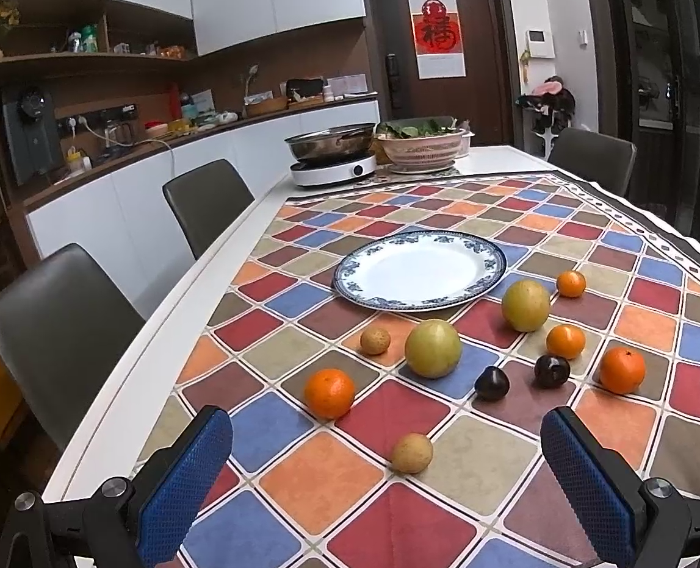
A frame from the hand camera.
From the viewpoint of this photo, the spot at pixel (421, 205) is 72.8 centimeters away.
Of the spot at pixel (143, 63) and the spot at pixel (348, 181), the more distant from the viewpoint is the spot at pixel (143, 63).
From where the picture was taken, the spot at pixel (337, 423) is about 28.2 centimeters away.
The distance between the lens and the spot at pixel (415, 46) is 217.4 centimeters.
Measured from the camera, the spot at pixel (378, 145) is 106.3 centimeters away.
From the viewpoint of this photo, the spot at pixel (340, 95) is 216.1 centimeters away.
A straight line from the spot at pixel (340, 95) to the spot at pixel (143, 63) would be 122.4 centimeters long.
